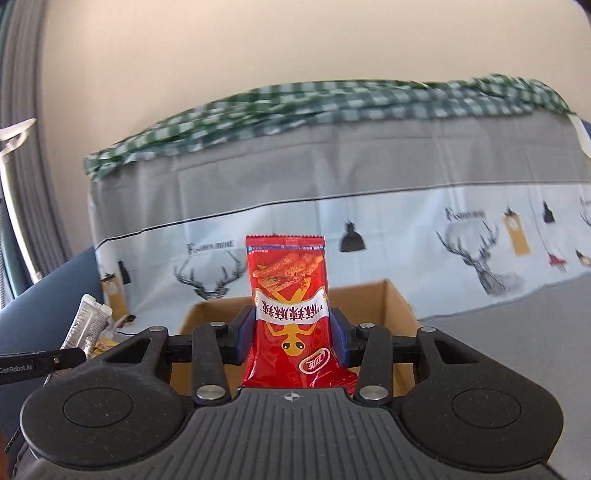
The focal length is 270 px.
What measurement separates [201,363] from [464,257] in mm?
626

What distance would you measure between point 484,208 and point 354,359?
66.0 centimetres

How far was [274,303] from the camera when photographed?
12.7 centimetres

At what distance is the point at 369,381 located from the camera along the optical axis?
62mm

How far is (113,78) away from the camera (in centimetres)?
66.3

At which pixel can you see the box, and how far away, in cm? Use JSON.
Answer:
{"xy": [391, 295], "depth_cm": 34.3}

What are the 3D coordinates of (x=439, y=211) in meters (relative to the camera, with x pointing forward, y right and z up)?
(0.565, 0.334, 0.082)

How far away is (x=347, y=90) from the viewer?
0.600 m

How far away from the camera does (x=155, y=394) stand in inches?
2.04

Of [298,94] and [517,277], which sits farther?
[298,94]

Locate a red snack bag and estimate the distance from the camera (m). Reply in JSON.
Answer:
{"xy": [288, 291], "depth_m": 0.129}

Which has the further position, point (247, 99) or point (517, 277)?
point (247, 99)

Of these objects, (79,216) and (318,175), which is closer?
(318,175)

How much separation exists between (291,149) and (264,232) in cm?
19.3

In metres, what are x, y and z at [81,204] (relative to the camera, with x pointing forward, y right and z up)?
(0.810, -0.796, 0.166)

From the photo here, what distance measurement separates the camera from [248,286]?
1.972 ft

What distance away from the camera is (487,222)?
0.551 metres

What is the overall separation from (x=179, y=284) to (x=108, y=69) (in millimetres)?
804

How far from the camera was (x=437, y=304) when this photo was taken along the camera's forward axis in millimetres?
482
